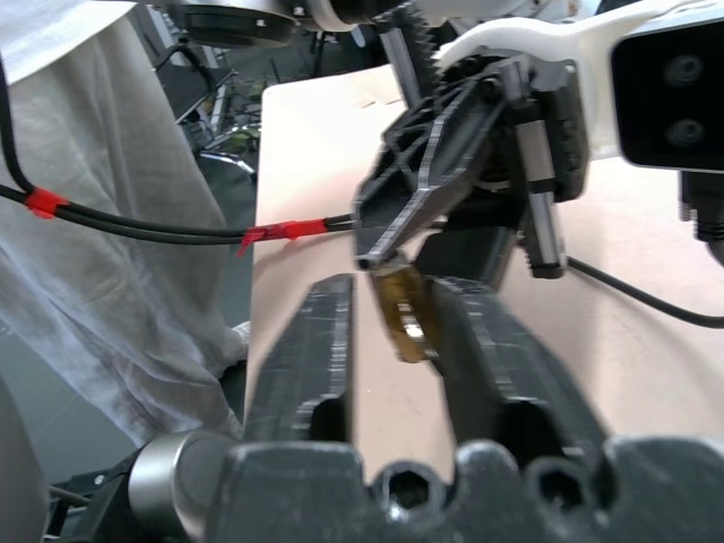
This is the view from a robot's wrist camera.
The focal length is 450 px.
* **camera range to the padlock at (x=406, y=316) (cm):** 9
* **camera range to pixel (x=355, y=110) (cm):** 50
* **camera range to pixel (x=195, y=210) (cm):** 82
